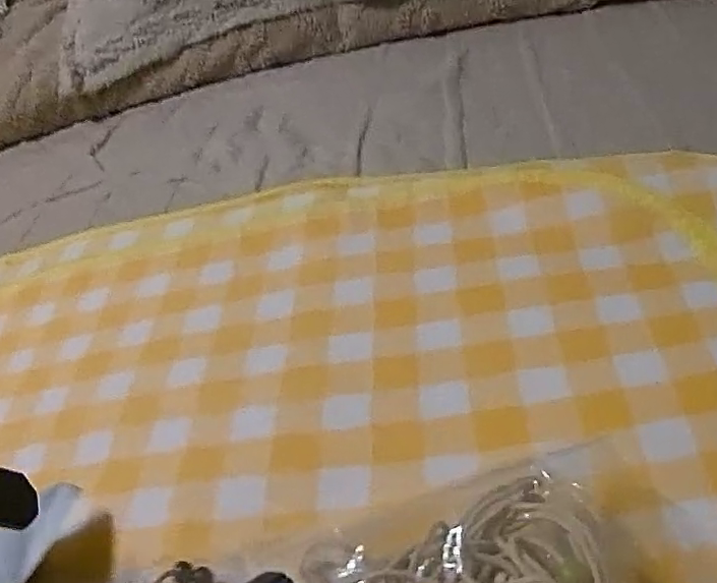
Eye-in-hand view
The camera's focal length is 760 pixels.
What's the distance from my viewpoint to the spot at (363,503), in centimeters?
From the lens, the spot at (363,503) is about 25.5 centimeters away.
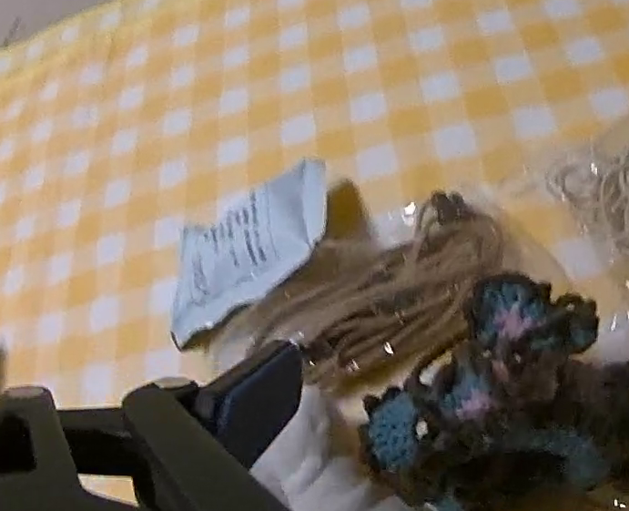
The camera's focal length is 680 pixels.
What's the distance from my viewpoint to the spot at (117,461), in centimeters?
From the lens, the spot at (117,461) is about 9.3 centimeters away.
